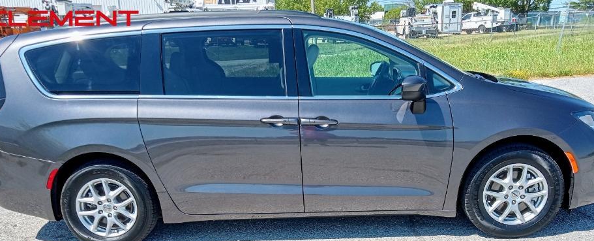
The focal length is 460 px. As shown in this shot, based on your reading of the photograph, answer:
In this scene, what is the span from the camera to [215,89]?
3.25 m

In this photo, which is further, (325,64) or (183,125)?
(325,64)

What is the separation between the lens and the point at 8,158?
3.29 meters

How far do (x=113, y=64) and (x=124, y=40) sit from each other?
0.19 metres

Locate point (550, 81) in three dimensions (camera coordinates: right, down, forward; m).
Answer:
(6.32, -0.96, 11.33)

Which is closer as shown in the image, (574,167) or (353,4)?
(574,167)

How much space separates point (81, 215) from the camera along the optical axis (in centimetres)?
338

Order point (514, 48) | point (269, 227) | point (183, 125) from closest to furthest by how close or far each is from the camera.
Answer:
1. point (183, 125)
2. point (269, 227)
3. point (514, 48)

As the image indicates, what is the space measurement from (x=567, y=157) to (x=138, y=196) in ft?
10.2

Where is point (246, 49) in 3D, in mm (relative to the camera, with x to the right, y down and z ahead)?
(-373, -521, 3335)

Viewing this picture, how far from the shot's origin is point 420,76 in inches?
128

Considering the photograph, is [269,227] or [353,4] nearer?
[269,227]

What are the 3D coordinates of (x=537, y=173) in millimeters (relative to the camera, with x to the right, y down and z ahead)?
(1748, 384, 3303)

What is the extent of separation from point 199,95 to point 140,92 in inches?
16.5

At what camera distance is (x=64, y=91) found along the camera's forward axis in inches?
128

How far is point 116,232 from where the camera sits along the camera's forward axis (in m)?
3.43

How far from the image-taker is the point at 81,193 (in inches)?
131

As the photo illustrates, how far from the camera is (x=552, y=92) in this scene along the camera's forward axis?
3.51 m

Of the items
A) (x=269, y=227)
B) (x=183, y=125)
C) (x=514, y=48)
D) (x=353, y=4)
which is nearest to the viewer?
(x=183, y=125)

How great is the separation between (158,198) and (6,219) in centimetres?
168

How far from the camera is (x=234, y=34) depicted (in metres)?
3.30

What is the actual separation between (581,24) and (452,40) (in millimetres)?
9554

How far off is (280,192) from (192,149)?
71cm
